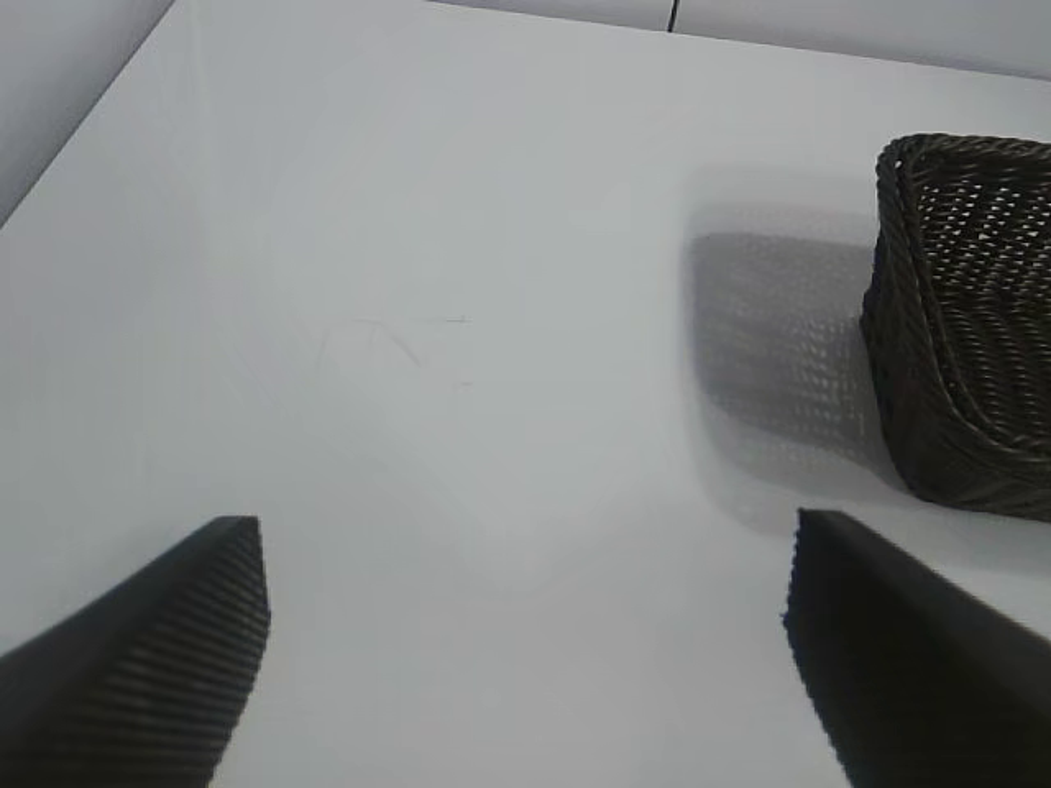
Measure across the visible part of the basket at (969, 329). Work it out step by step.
Actual size ≈ 19.5 cm
Opposite edges: (955, 135), (955, 508)
Size in pixels = 508 - 135 = 373 px
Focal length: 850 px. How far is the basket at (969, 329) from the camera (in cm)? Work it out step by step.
Depth = focal length × actual size / size in pixels = 850 × 19.5 / 373 = 44.4 cm
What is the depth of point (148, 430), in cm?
39.5
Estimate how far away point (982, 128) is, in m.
0.600
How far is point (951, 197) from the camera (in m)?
0.462
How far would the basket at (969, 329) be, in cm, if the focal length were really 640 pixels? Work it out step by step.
Depth = focal length × actual size / size in pixels = 640 × 19.5 / 373 = 33.5 cm
